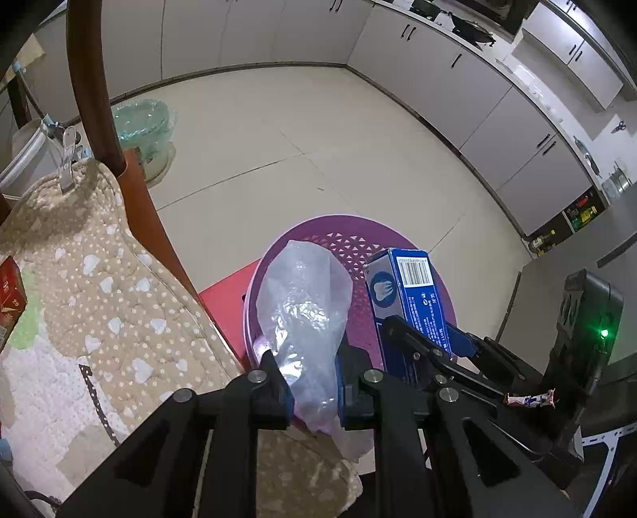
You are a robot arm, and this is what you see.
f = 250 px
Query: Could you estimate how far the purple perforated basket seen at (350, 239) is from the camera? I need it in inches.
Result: approximately 10.9 inches
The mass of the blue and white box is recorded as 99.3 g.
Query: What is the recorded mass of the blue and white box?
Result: The recorded mass of the blue and white box is 99.3 g.
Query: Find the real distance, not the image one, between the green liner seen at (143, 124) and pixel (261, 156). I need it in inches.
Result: approximately 17.8 inches
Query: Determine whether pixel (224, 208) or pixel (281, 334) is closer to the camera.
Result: pixel (281, 334)
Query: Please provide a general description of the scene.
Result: The image presents a wide-angle view of a kitchen with pale floor tiles and grey cabinets along the far side. In the foreground, black mechanical gripper parts extend over a perforated basket holding a plastic bag and a printed box. A heart-patterned cloth lies to the left, beside a curved wooden frame.
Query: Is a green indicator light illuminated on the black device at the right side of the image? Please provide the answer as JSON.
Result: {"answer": "yes"}
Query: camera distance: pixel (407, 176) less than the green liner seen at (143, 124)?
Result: no
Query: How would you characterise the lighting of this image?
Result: Bright and fairly even.
